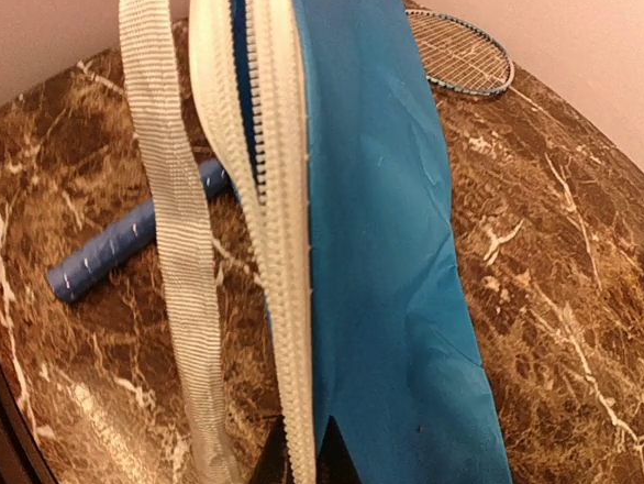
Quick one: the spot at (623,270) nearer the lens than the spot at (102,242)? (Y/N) N
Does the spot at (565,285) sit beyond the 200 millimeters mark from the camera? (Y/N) Y
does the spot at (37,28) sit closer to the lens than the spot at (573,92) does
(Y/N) Y
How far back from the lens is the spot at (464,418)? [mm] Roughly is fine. About 189 millimeters
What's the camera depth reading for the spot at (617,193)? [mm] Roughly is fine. About 368 millimeters
